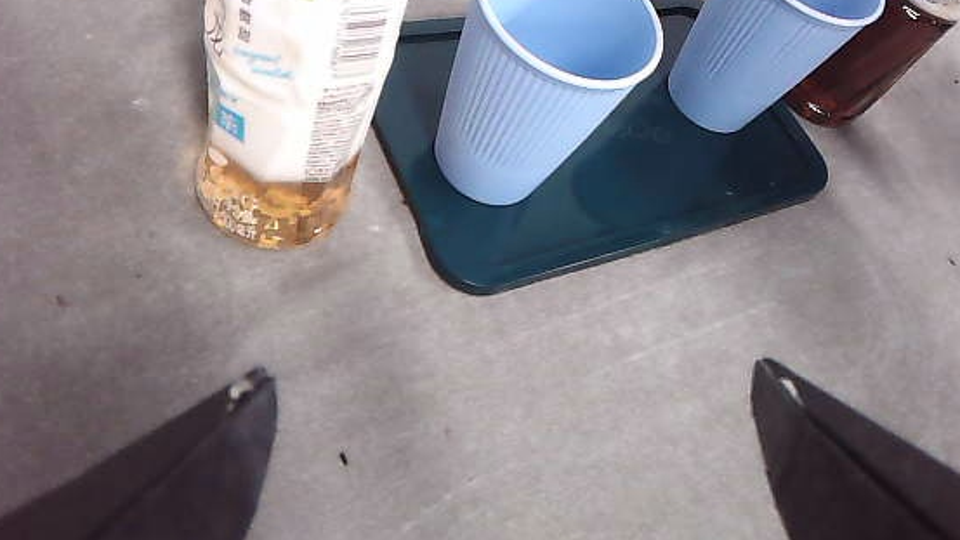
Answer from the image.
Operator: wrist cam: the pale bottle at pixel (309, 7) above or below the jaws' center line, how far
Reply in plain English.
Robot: Should be 4.2 cm up.
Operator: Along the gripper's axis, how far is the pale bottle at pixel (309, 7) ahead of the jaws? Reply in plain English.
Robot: Roughly 12.9 cm.
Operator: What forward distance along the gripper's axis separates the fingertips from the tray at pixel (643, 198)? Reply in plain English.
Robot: Around 29.6 cm to go.
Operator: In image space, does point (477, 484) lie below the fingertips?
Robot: Yes.
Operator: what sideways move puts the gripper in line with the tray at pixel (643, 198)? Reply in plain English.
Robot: Best guess: 6.8 cm to the right.
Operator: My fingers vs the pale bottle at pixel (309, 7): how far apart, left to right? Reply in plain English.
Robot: 6.1 cm to the left or so.
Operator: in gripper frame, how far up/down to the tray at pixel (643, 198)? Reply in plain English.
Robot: Move 8.0 cm down.
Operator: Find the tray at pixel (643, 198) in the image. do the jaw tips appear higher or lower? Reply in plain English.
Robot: In the image, the jaw tips appear lower than the tray at pixel (643, 198).
